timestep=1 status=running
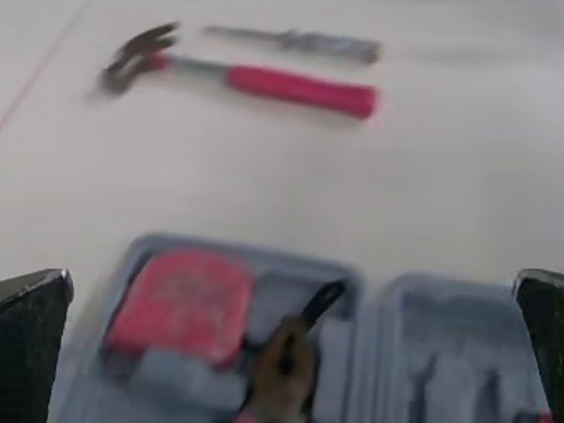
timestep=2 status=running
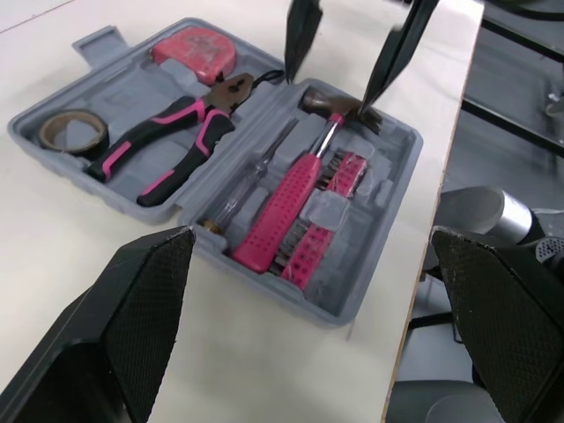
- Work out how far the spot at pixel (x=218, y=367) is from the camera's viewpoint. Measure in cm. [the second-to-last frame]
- 28.3 cm
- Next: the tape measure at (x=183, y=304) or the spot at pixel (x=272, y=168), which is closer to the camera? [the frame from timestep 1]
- The tape measure at (x=183, y=304)
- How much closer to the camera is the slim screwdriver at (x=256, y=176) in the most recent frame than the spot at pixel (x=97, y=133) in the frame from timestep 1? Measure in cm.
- 15.7 cm
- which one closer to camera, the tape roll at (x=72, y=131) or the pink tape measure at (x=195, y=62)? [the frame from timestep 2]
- The tape roll
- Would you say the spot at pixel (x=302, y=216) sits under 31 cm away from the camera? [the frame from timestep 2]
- Yes
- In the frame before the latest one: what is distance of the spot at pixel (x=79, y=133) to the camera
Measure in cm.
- 40.5 cm
